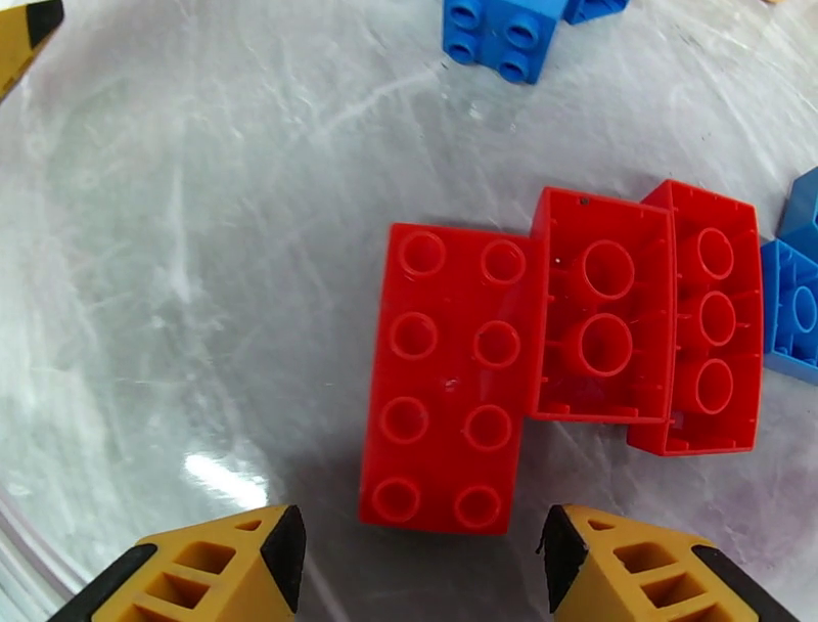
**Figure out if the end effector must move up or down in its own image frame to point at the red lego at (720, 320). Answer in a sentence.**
In the wrist camera frame, the gripper points at the red lego at (720, 320) by going up.

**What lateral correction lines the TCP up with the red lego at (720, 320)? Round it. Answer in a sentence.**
Laterally, the red lego at (720, 320) lies away from the gripper tips by 7 centimeters right.

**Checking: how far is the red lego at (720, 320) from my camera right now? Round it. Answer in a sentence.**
The z-distance from the camera to the red lego at (720, 320) is 8 centimeters.

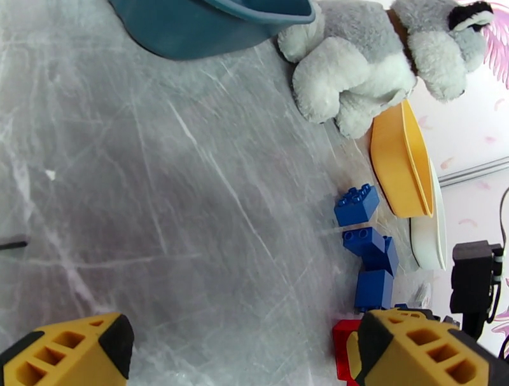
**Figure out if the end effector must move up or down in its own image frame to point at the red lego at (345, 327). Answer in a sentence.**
In the wrist camera frame, the gripper points at the red lego at (345, 327) by going down.

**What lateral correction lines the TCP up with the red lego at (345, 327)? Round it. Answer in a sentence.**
Laterally, the red lego at (345, 327) lies away from the gripper tips by 9 centimeters right.

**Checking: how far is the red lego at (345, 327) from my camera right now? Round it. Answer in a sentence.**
The z-distance from the camera to the red lego at (345, 327) is 20 centimeters.

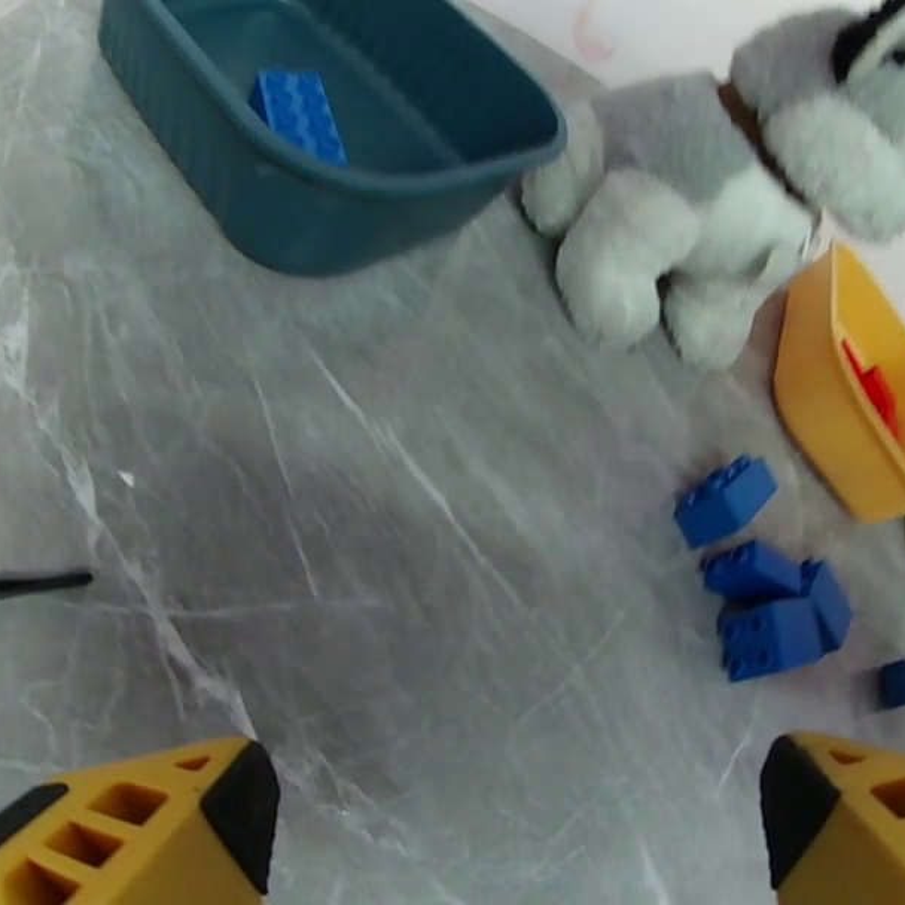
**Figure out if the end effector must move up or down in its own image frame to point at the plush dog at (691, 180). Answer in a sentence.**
In the wrist camera frame, the gripper points at the plush dog at (691, 180) by going up.

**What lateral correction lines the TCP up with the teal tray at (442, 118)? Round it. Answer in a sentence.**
Laterally, the teal tray at (442, 118) lies away from the gripper tips by 4 centimeters left.

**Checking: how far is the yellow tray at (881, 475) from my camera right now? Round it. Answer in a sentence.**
The z-distance from the camera to the yellow tray at (881, 475) is 35 centimeters.

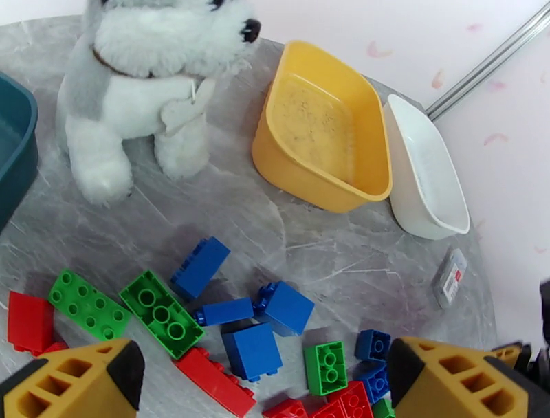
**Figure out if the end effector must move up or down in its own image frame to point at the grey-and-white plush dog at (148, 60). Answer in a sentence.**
In the wrist camera frame, the gripper points at the grey-and-white plush dog at (148, 60) by going up.

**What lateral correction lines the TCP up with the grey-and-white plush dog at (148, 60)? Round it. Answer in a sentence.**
Laterally, the grey-and-white plush dog at (148, 60) lies away from the gripper tips by 6 centimeters left.

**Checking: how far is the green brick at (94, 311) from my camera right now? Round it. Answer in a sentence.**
The z-distance from the camera to the green brick at (94, 311) is 17 centimeters.

